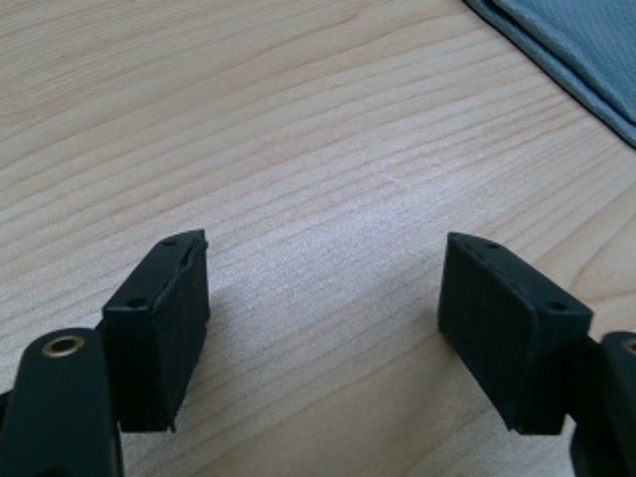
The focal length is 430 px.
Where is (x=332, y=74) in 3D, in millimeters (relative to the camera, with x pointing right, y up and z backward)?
(5, 59, -155)

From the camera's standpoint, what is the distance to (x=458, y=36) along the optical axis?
0.170 m

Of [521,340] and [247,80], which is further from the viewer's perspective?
[247,80]

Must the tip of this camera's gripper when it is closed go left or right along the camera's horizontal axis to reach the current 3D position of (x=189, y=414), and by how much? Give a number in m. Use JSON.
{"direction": "left", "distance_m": 0.029}

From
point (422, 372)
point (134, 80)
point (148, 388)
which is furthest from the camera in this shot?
point (134, 80)

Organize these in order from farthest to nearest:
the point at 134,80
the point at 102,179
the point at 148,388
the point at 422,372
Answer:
the point at 134,80 → the point at 102,179 → the point at 422,372 → the point at 148,388

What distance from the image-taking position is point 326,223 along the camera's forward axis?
0.122 meters

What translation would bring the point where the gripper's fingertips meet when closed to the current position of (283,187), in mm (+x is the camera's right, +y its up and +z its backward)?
(-11, 23, -13)

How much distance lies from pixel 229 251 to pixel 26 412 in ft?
0.223

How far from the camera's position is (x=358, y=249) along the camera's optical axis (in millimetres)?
118

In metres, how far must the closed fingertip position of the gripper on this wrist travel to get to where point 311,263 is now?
0.003

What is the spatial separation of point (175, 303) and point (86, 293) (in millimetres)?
47

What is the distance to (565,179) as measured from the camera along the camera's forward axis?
13.6 centimetres

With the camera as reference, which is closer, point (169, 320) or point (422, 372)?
point (169, 320)

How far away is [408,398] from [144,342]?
0.203 feet

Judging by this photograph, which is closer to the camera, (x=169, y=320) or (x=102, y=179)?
(x=169, y=320)

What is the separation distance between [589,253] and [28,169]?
0.537 feet

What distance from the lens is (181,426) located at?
9.2 centimetres

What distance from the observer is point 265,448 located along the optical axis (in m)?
0.091

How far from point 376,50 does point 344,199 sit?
0.232 ft

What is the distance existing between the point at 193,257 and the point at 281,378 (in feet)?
0.118

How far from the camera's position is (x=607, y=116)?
0.489 ft

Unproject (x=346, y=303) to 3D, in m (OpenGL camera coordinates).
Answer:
(0.007, -0.016, -0.110)

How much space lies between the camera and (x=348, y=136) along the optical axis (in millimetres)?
140

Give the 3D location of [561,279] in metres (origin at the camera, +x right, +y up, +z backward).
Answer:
(0.064, -0.011, -0.118)

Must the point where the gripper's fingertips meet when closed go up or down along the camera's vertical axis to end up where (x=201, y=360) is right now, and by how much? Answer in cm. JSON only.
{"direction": "down", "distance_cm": 2.1}

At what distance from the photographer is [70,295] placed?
10.5cm
